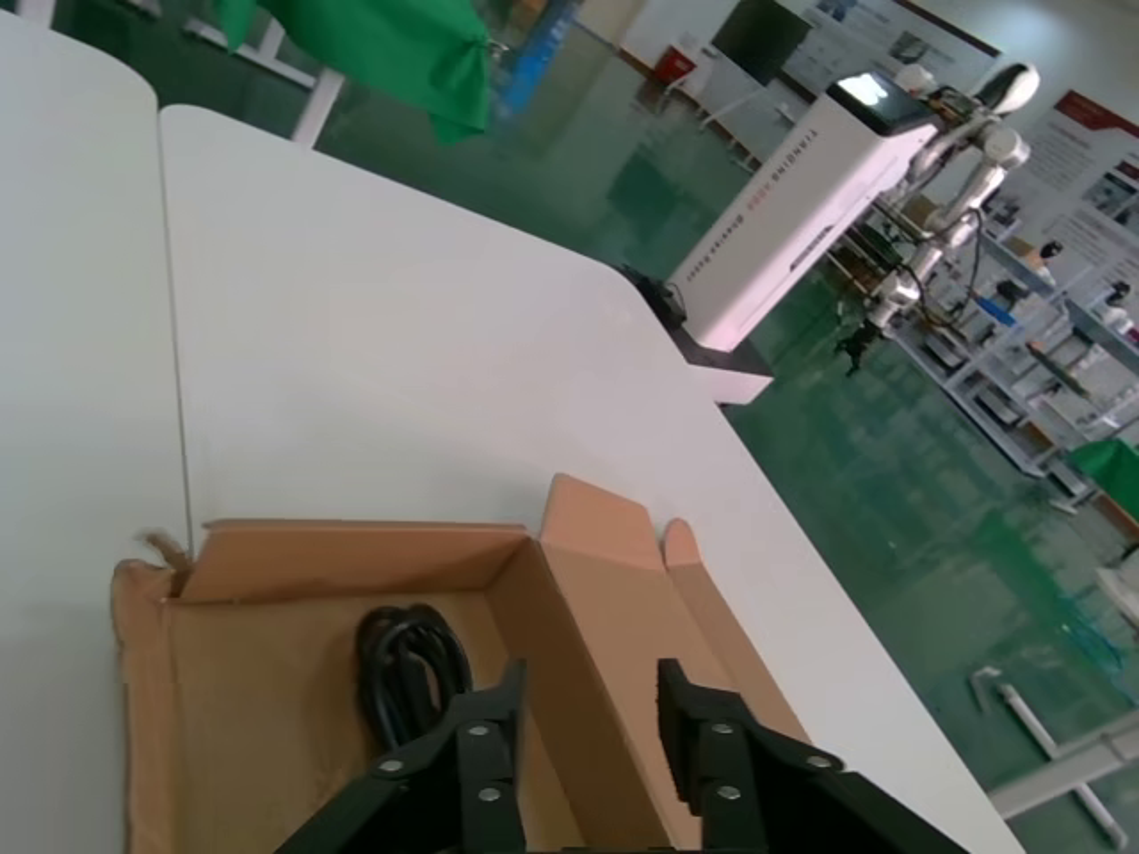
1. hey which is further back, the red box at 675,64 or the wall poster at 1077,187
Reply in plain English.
Checking the red box at 675,64 against the wall poster at 1077,187, the farther from the camera turns out to be the red box.
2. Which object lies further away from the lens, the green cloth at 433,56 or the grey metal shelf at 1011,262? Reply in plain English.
Of the green cloth at 433,56 and the grey metal shelf at 1011,262, the one with the larger depth is the grey metal shelf.
